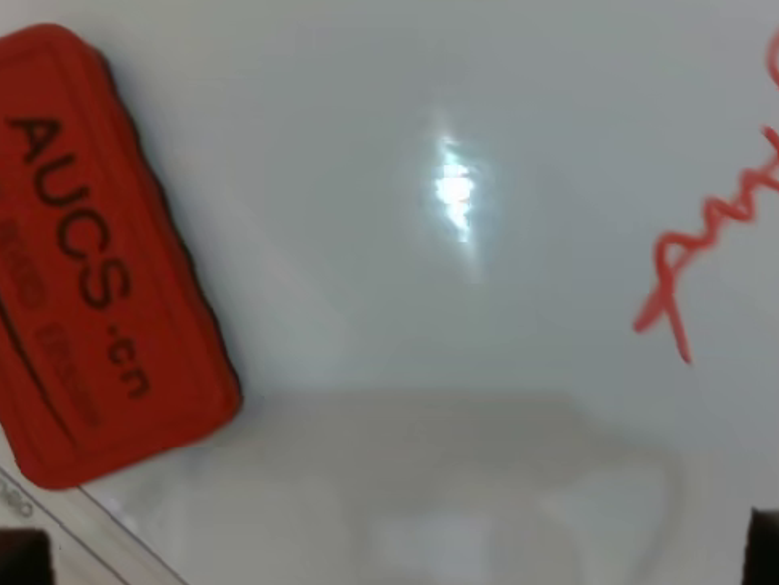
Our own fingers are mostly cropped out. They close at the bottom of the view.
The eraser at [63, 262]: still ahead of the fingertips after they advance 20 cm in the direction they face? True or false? false
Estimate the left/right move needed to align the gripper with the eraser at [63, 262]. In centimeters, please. 7.4 left
